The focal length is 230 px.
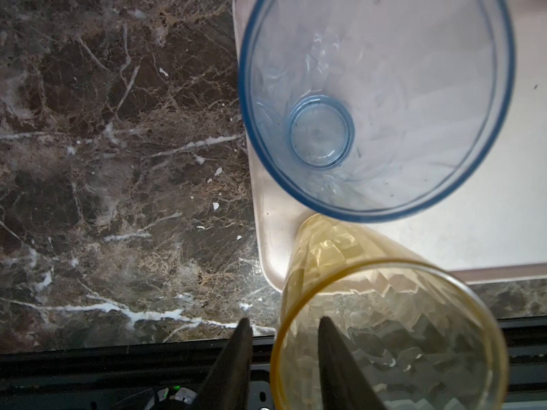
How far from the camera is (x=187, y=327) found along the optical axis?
0.812 feet

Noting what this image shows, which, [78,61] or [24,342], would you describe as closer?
[78,61]

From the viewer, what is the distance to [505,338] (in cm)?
22.4

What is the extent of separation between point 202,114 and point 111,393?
28.8 centimetres

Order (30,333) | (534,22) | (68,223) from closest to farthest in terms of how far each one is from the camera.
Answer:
(534,22)
(68,223)
(30,333)

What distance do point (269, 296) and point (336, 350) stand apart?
0.169m

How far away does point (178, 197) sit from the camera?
0.746 feet

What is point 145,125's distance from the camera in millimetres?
219

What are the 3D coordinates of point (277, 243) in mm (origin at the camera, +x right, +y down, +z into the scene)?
(5, 34, 223)

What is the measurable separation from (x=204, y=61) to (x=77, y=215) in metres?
0.188

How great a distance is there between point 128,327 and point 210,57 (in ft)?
0.873

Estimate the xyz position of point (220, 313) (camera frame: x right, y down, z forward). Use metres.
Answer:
(-0.053, 0.104, 0.242)

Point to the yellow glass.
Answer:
(404, 312)

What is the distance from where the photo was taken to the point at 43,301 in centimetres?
25.5

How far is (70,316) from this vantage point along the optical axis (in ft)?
0.838

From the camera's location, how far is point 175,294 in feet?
0.797

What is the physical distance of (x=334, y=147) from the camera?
20.6 cm

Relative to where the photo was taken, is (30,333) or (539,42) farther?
(30,333)
